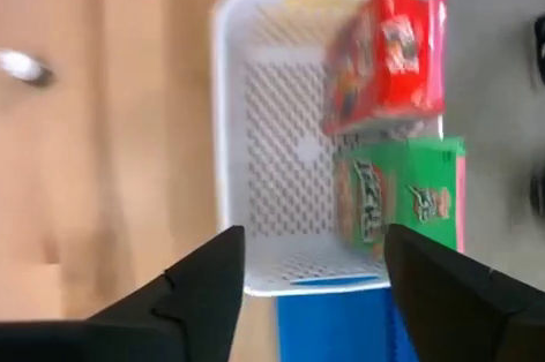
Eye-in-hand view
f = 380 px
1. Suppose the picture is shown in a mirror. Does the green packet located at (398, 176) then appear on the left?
Yes
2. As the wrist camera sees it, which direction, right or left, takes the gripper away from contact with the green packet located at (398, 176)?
Left
